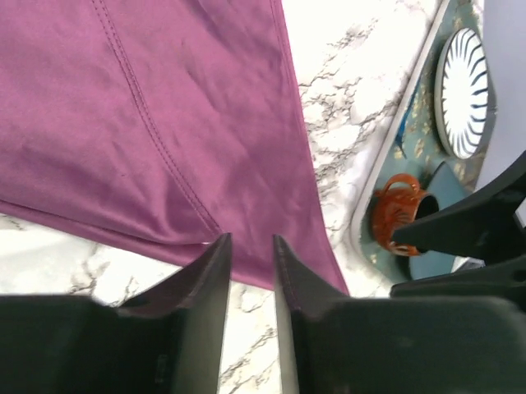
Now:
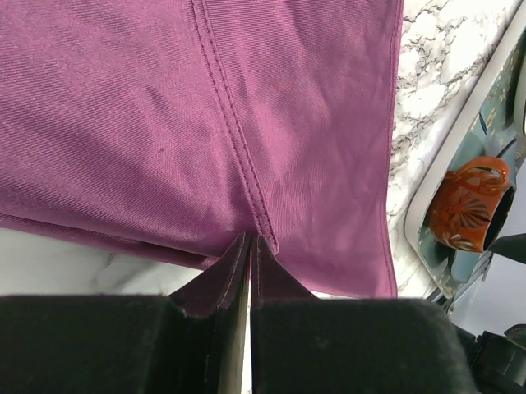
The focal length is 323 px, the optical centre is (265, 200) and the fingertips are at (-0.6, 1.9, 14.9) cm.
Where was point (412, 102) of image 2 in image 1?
[326, 139]
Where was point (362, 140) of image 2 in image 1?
[284, 170]
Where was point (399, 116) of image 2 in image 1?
[317, 151]
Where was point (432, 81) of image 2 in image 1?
[343, 123]
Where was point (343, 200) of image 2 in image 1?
[276, 216]
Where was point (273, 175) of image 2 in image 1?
[208, 196]
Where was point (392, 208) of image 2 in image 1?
[332, 224]
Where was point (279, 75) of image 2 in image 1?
[202, 130]
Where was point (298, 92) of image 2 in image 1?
[218, 140]
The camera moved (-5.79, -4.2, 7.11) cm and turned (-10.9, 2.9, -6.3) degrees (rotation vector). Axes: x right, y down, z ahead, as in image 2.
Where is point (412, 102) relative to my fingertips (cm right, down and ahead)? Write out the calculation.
Same point in image 1: (326, 139)
Lens distortion: small
Corrected for the turn = (326, 139) rotated by (10.9, -2.9, 6.3) degrees = (322, 80)
Disparity in x = 322 - 412 = -90 px
Pixels from centre = 322 - 265 = 57 px
Depth = (focal length * move right - pixels from centre * move ahead) / disparity = (323 * (-5.79) - 57 * 7.11) / (-90) = (-1870.17 - 405.27) / (-90) = -2275.44 / (-90) = 25.3 cm
Right of the camera: about 11.6 cm
Down from the camera: about -7.8 cm
From the fingertips = (right, down, depth) - fingertips = (11.6, -7.8, 25.3) - (-0.6, 1.9, 14.9) = (12.2, -9.7, 10.4) cm
Is that point where the fingertips would close? no
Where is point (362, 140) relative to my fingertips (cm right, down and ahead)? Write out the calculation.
Same point in image 1: (284, 170)
Lens distortion: small
Corrected for the turn = (284, 170) rotated by (10.9, -2.9, 6.3) degrees = (275, 108)
Disparity in x = 275 - 362 = -87 px
Pixels from centre = 275 - 265 = 10 px
Depth = (focal length * move right - pixels from centre * move ahead) / disparity = (323 * (-5.79) - 10 * 7.11) / (-87) = (-1870.17 - 71.1) / (-87) = -1941.27 / (-87) = 22.3 cm
Right of the camera = (x - centre x) * depth / focal length = (362 - 265) * 22.3 / 323 = 6.7 cm
Down from the camera = (y - centre y) * depth / focal length = (140 - 200) * 22.3 / 323 = -4.1 cm
From the fingertips = (right, down, depth) - fingertips = (6.7, -4.1, 22.3) - (-0.6, 1.9, 14.9) = (7.3, -6.0, 7.4) cm
Is that point where the fingertips would close? no
